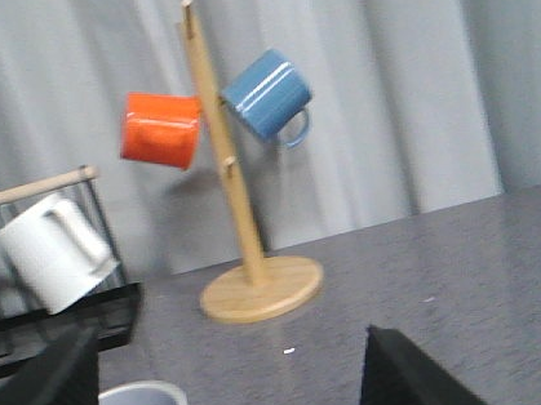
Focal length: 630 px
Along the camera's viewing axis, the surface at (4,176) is 77.8 cm out.
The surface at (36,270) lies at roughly 60.4 cm from the camera.
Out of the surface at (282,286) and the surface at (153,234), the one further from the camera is the surface at (153,234).
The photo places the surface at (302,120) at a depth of 70.0 cm.
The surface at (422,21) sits 70.1 cm from the camera.
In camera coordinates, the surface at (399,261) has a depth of 66.7 cm.
